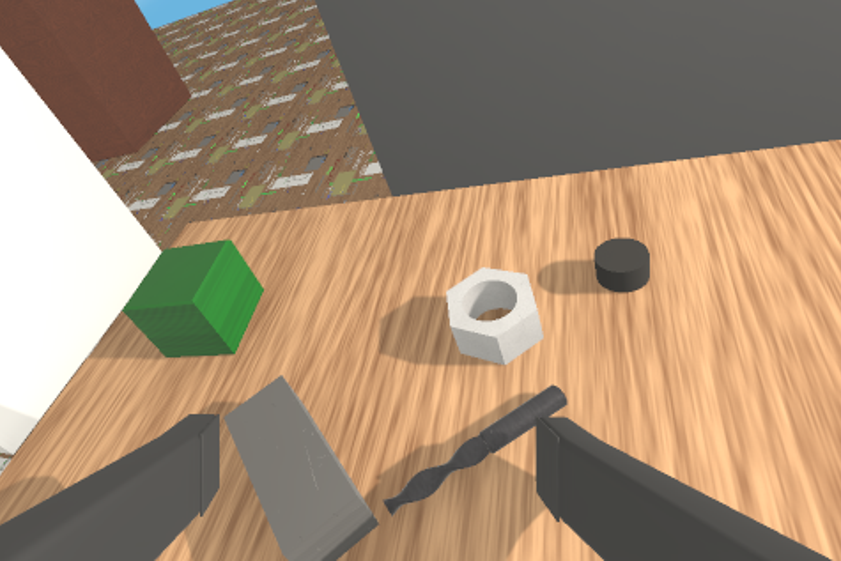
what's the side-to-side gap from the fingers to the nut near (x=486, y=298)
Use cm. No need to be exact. right: 5
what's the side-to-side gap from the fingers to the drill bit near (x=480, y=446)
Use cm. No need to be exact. right: 3
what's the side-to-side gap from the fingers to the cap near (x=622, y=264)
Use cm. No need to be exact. right: 9
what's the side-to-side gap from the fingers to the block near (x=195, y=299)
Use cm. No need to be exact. left: 8
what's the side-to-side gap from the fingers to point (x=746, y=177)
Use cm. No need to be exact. right: 16
